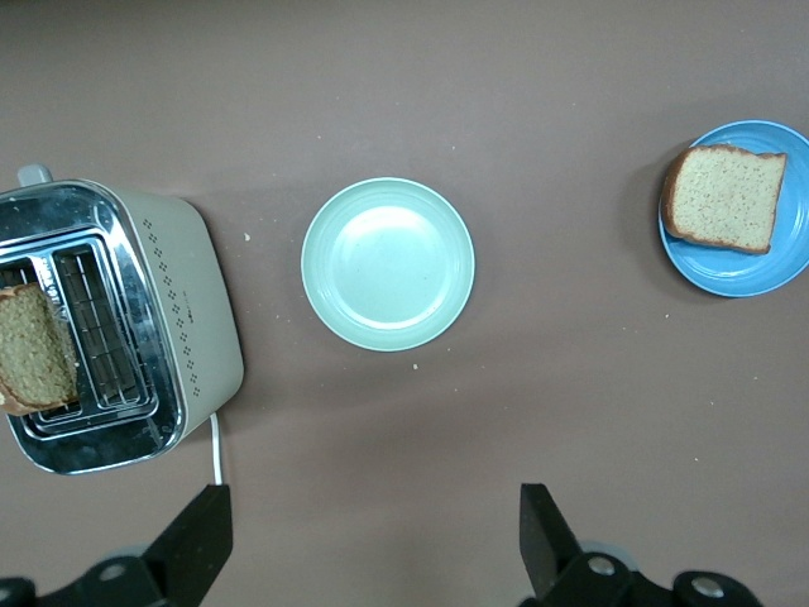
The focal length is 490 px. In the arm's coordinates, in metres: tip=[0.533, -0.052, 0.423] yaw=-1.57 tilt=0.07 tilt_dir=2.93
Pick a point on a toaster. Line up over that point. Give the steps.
Toaster: at (121, 259)
Spot straight below the gripper: (405, 304)
Error right in the image ≈ -0.231 m
Error up in the image ≈ 0.068 m
Image right, in the arm's axes = (cos(yaw), sin(yaw)) = (cos(-1.57), sin(-1.57)) = (0.001, -1.000)
Image up, in the arm's axes = (-sin(yaw), cos(yaw)) = (1.000, 0.001)
Move = error right · image right + error up · image up = -0.231 · (0.001, -1.000) + 0.068 · (1.000, 0.001) = (0.068, 0.231) m
Target = tip + move = (0.533, -0.052) + (0.068, 0.231) = (0.601, 0.179) m
Length of the move = √(0.068² + 0.231²) = 0.241 m
Already lined up (within 0.02 m)? 0.241 ≥ 0.02, so no
